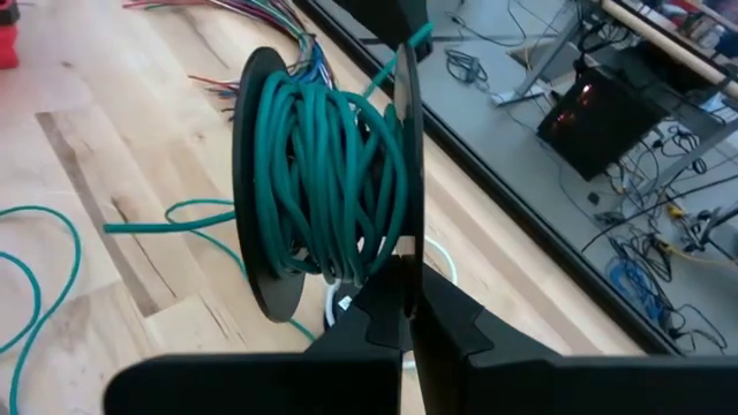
Say the depth of pixel [650, 241]. Use meters.

2.03 m

Which is the far one, pixel [163, 218] or pixel [477, 60]?

Pixel [477, 60]

Which has the lower depth value, pixel [329, 106] or pixel [607, 268]?

Pixel [329, 106]

distance from camera to pixel [718, 19] in meters?

1.76 m

What is the distance between the camera and pixel [165, 103] in meters?

0.34 m

How far is pixel [477, 60] located from pixel [165, 103] in meters?

2.78 m

